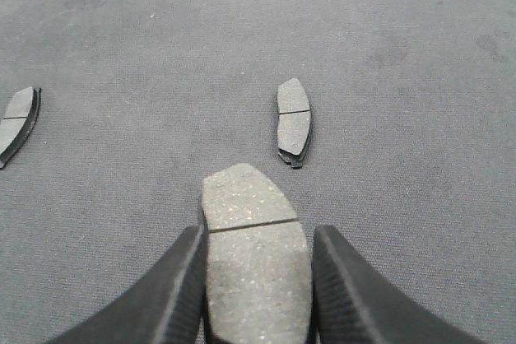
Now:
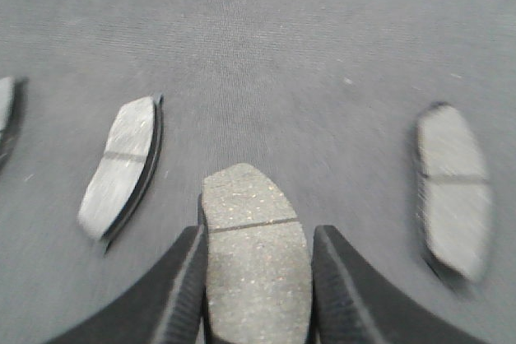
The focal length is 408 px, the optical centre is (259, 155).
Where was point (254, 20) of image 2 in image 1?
[187, 45]
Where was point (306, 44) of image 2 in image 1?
[218, 55]
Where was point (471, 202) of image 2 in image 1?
[302, 122]
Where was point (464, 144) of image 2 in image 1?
[301, 95]
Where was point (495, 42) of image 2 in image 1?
[326, 46]
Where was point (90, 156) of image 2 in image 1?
[84, 127]
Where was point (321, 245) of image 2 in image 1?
on the gripper
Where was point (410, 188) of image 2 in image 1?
[274, 123]
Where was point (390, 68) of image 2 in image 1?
[267, 64]
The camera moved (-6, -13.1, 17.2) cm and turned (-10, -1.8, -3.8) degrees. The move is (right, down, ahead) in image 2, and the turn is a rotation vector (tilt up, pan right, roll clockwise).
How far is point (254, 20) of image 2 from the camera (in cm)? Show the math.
Same point in image 1: (187, 45)
Lens distortion: small
Corrected for the turn = (187, 45) rotated by (10, 1.8, 3.8) degrees = (206, -40)
Shift in y = -40 − 20 = -60 px
Pixels from centre = -40 − 155 = -195 px
Depth = (focal length × move down − pixels from centre × move ahead) ÷ shift = (408 × (-13.1) − (-195) × 17.2) ÷ (-60) = (-5344.8 − (-3354)) ÷ (-60) = -1990.8 ÷ (-60) = 33.2 cm
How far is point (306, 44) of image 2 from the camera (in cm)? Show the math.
Same point in image 1: (218, 55)
Lens distortion: small
Corrected for the turn = (218, 55) rotated by (10, 1.8, 3.8) degrees = (238, -27)
Shift in y = -27 − 44 = -71 px
Pixels from centre = -27 − 155 = -182 px
Depth = (focal length × move down − pixels from centre × move ahead) ÷ shift = (408 × (-13.1) − (-182) × 17.2) ÷ (-71) = (-5344.8 − (-3130.4)) ÷ (-71) = -2214.4 ÷ (-71) = 31.2 cm
